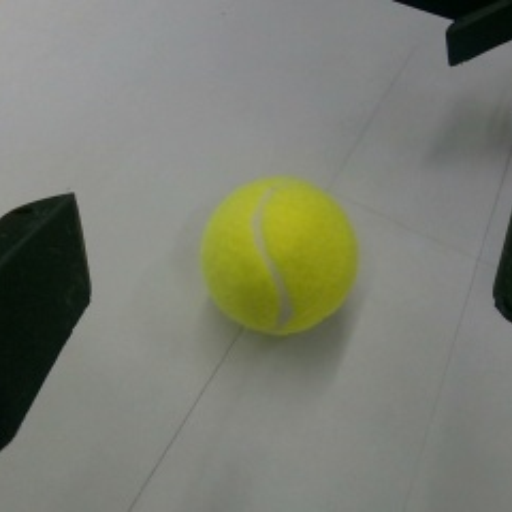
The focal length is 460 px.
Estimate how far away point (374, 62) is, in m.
0.355
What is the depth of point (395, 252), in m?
0.250
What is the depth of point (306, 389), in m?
0.201
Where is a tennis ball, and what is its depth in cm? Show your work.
Position in the image: (280, 240)
Endpoints: (278, 178), (278, 333)
Span in the image = 333 - 178 = 155 px
Real span ~ 6.2 cm
Depth = focal length * real span / span in the image = 460 * 6.2 / 155 = 18.4 cm
